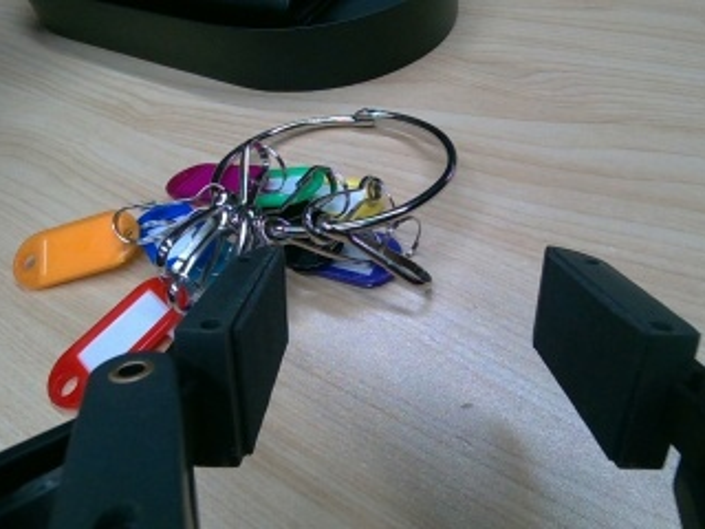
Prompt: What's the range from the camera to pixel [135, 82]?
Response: 251 millimetres

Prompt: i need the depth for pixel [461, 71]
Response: 222 millimetres

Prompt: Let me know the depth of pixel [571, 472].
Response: 112 millimetres

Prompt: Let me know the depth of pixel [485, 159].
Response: 183 millimetres

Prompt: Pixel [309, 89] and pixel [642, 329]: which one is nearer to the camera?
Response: pixel [642, 329]

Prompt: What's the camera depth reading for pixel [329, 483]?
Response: 118 millimetres

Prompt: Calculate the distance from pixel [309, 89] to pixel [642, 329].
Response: 194 millimetres

